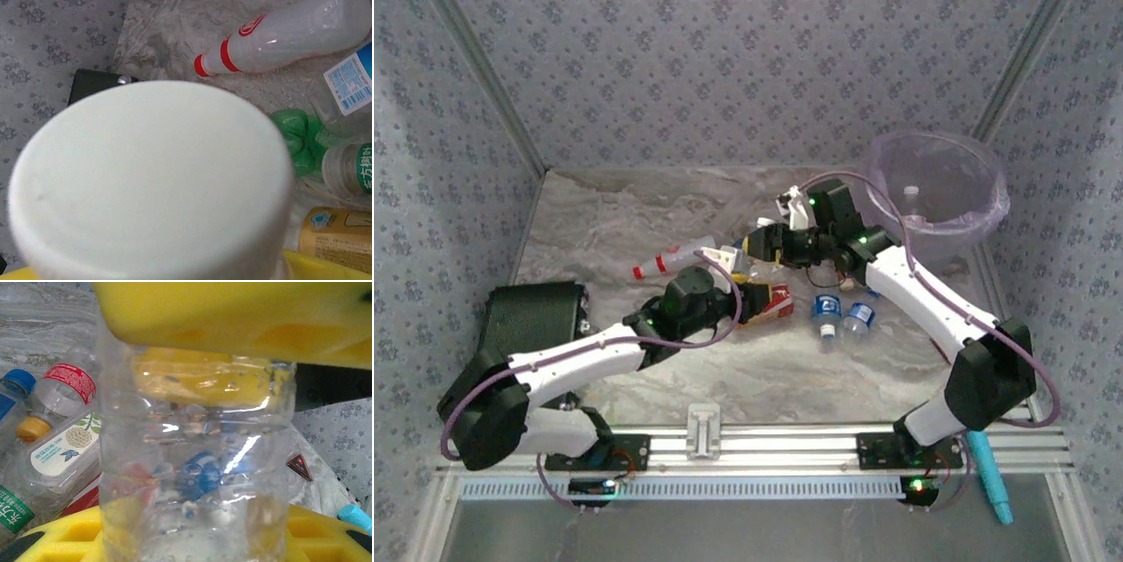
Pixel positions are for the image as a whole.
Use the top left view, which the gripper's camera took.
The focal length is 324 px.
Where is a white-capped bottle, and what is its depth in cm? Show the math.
Pixel: (152, 210)
Edge pixels: (8, 212), (289, 212)
Size in the image = 289 − 8 = 281 px
True size ≈ 5.0 cm
Depth = focal length × true size ÷ size in the image = 324 × 5.0 ÷ 281 = 5.8 cm
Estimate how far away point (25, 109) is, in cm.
63.7
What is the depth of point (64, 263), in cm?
5.0
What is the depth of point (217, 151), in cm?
6.2
